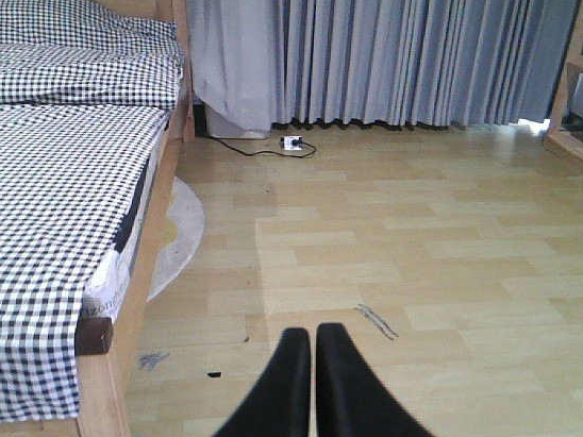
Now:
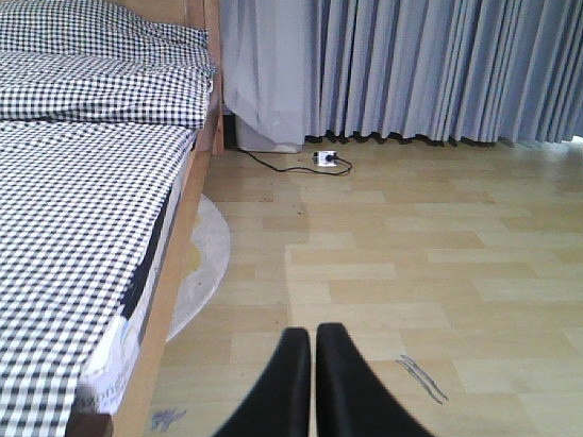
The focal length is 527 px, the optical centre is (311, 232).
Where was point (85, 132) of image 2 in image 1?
[67, 113]
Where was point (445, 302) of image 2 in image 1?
[398, 261]
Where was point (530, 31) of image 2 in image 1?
[475, 21]
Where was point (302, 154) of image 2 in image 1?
[269, 140]
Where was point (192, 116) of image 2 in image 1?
[164, 98]
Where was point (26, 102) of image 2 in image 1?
[11, 87]
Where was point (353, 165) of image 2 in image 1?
[317, 148]
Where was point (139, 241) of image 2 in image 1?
[124, 197]
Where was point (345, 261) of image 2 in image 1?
[309, 230]
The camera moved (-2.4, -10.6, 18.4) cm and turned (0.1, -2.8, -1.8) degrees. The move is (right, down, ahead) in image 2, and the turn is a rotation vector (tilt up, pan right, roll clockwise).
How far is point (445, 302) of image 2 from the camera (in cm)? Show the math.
Same point in image 1: (398, 261)
Lens distortion: small
With the camera's turn undone = (398, 261) rotated by (-0.1, 2.8, 1.8) degrees = (424, 265)
Disparity in y = 265 − 302 = -37 px
Pixels from centre = 265 − 232 = 33 px
Depth = (focal length × move down − pixels from centre × move ahead) / disparity = (527 × (-10.6) − 33 × 18.4) / (-37) = (-5586.2 − 607.2) / (-37) = -6193.4 / (-37) = 167.4 cm
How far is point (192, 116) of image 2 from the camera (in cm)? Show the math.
Same point in image 1: (164, 98)
Lens distortion: small
With the camera's turn undone = (164, 98) rotated by (-0.1, 2.8, 1.8) degrees = (196, 96)
Disparity in y = 96 − 116 = -20 px
Pixels from centre = 96 − 232 = -136 px
Depth = (focal length × move down − pixels from centre × move ahead) / disparity = (527 × (-10.6) − (-136) × 18.4) / (-20) = (-5586.2 − (-2502.4)) / (-20) = -3083.8 / (-20) = 154.2 cm
